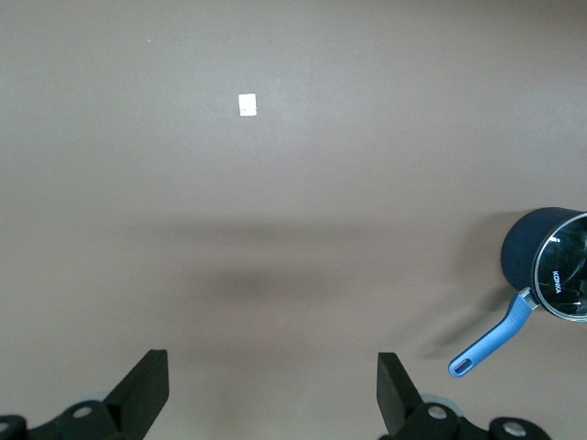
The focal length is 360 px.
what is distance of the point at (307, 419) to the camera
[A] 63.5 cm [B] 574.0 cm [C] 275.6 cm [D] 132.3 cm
[A]
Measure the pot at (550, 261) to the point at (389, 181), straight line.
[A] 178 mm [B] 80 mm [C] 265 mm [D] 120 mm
[C]
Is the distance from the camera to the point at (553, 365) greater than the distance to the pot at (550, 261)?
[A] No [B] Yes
[B]
